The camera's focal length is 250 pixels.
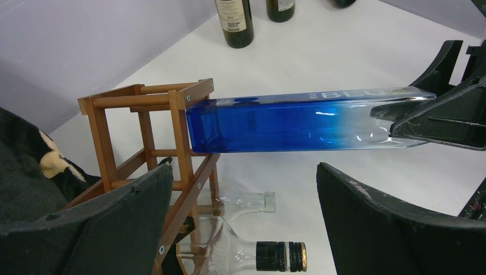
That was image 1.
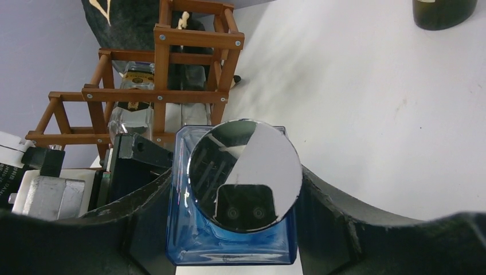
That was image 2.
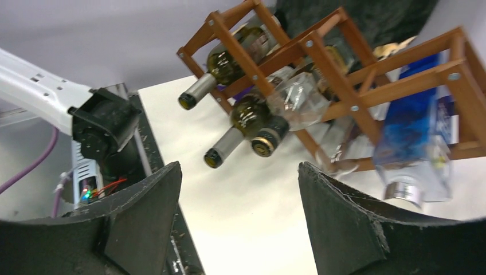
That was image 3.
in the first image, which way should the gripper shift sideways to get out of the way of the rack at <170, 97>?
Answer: right
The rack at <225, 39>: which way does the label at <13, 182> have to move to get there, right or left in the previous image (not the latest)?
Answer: right
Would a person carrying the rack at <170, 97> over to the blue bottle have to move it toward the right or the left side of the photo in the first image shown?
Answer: right
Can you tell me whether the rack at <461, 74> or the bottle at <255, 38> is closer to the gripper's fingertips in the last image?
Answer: rack
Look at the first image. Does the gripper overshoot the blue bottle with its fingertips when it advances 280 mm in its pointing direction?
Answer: Yes.
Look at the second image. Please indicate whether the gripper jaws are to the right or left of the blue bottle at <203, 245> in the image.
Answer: right
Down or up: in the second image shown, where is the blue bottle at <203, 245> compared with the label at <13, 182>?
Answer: down
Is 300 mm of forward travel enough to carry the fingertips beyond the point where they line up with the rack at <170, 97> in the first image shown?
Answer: Yes.
